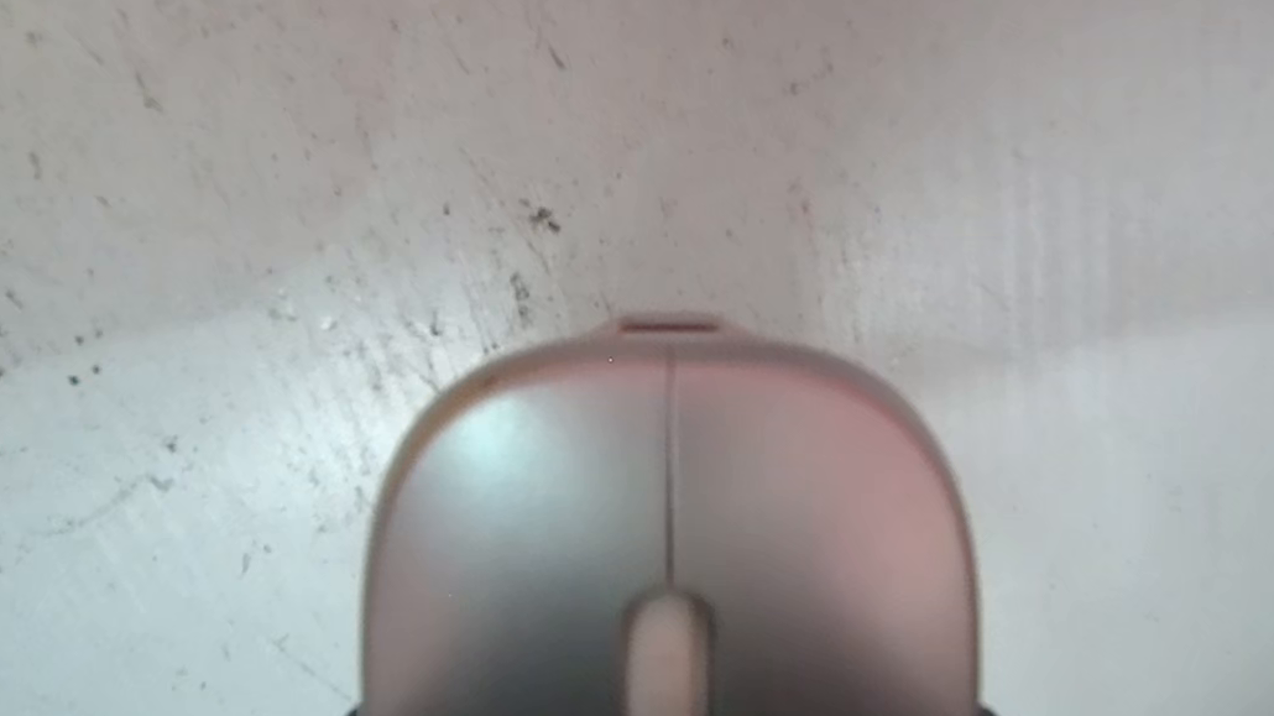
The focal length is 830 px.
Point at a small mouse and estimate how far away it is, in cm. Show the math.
Location: (672, 622)
Edges: (363, 672), (977, 672)
Apparent size = 977 - 363 = 614 px
Physical size ≈ 5.2 cm
Distance from the camera = focal length × physical size / apparent size = 830 × 5.2 / 614 = 7.0 cm
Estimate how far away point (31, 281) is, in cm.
12.9
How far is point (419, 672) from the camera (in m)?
0.070
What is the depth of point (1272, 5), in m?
0.122
